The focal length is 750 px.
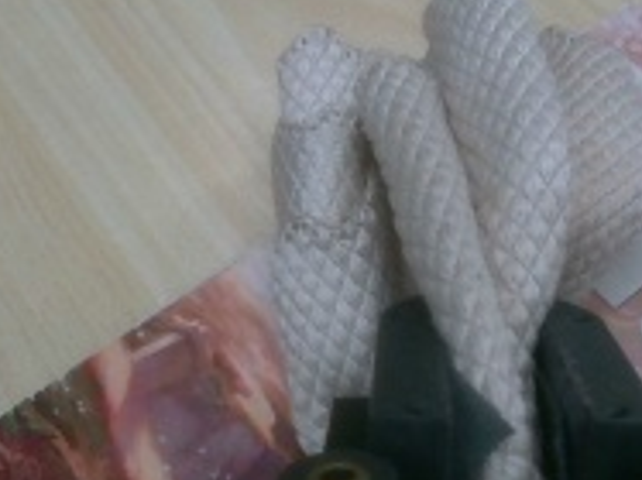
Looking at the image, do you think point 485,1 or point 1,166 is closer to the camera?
point 485,1

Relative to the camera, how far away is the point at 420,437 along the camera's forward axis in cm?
6.9

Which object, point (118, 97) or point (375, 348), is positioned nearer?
point (375, 348)

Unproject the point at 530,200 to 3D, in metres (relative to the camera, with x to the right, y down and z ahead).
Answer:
(0.025, -0.005, 0.086)

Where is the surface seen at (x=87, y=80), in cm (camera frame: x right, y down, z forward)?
(-4.8, -3.3, 16.7)

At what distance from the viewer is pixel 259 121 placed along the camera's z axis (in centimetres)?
15.5

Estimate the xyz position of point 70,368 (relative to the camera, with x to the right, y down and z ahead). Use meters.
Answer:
(-0.040, 0.021, 0.126)

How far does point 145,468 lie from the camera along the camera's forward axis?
114mm

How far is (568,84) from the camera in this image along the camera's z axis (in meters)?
0.100

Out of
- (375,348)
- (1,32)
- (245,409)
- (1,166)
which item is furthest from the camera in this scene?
(1,32)

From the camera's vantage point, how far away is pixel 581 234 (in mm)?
92

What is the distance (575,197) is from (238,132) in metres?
0.080

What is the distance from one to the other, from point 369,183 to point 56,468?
66 millimetres

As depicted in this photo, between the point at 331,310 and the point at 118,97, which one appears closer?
the point at 331,310

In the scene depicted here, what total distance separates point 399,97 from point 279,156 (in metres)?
0.019

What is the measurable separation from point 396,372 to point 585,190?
3.6cm

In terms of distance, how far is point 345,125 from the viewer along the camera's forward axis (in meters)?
0.100

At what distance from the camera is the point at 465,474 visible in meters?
0.077

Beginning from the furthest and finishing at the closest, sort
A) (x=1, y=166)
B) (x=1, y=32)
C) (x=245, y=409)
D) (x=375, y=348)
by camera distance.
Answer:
(x=1, y=32) → (x=1, y=166) → (x=245, y=409) → (x=375, y=348)

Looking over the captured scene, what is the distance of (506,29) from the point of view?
0.095 metres

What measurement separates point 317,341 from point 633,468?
0.131 feet

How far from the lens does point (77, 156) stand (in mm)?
156
